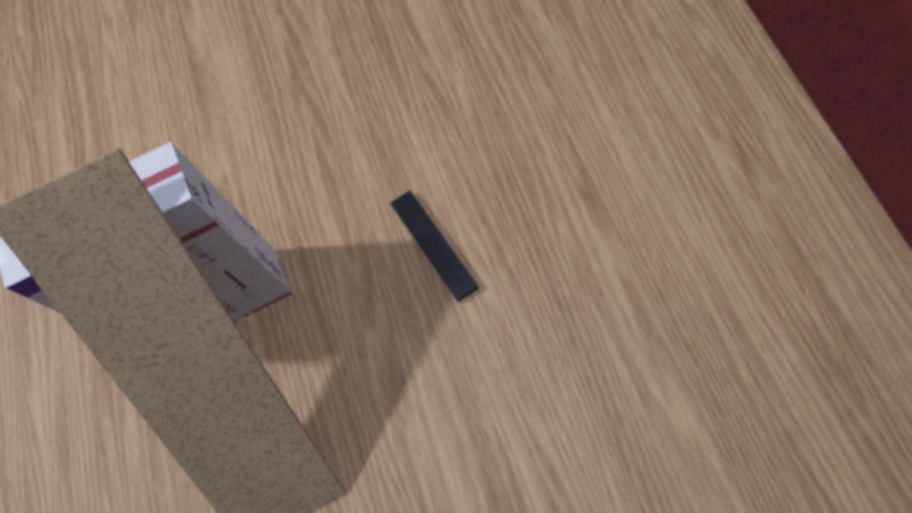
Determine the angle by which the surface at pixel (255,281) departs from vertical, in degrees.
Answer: About 0 degrees.
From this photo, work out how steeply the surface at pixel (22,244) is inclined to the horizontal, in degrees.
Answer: About 48 degrees.
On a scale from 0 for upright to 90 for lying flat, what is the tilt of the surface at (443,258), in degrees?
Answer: About 90 degrees.
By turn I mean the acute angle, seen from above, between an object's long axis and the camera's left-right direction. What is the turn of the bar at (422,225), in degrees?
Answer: About 57 degrees.
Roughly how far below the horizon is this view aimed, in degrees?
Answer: About 67 degrees.
